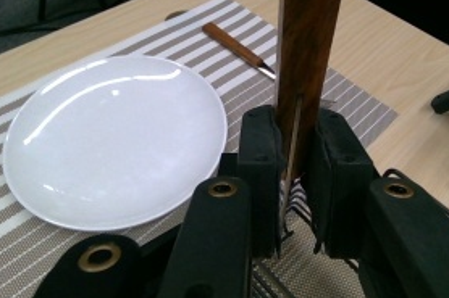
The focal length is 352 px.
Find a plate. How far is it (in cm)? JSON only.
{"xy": [113, 139], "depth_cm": 33.9}
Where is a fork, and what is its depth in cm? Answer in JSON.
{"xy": [238, 50], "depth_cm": 42.7}
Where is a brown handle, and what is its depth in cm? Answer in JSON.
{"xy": [311, 15], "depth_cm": 6.9}
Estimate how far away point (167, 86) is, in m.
0.382
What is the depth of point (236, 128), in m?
0.365
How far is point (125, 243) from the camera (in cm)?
6.0
